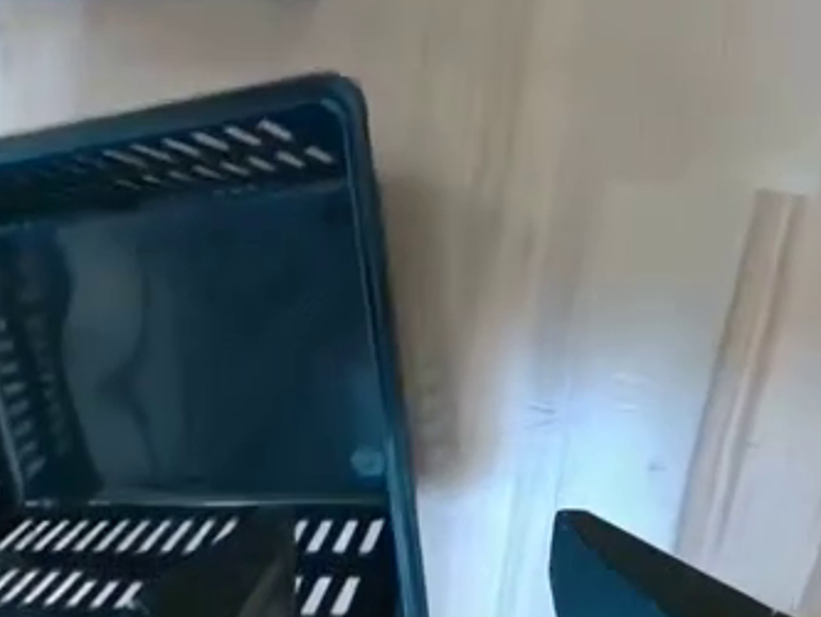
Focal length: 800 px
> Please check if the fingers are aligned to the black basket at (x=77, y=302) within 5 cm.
no
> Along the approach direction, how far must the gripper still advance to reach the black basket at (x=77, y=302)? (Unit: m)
That'd be 0.125 m.
